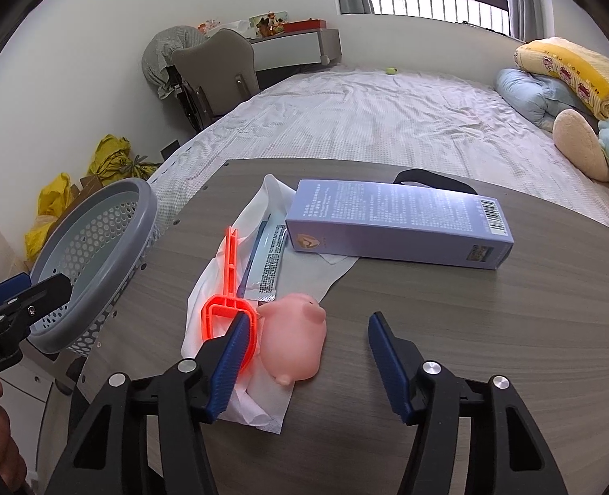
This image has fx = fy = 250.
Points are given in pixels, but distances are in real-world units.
(1) What's the length of the vector from the point at (266, 249) to the point at (413, 132)?
Solution: Just about 498 mm.
(2) Find how much deeper the point at (413, 132) is than the point at (450, 161) in this image.
Solution: Depth difference is 92 mm.
(3) Estimate how far from the lens the point at (223, 96) is.
Solution: 1078 mm, roughly.
(4) nearer the camera? the point at (256, 206) or the point at (147, 237)
Solution: It looks like the point at (256, 206) is nearer.
(5) How far away does the point at (266, 249) sit from the point where this was shot?
Solution: Estimated at 170 mm.
(6) depth from camera for the point at (188, 103)
Solution: Maybe 1192 mm.
(7) I need the actual distance from the point at (188, 103) to the point at (147, 237), not the on-screen one.
Solution: Straight line: 1401 mm.
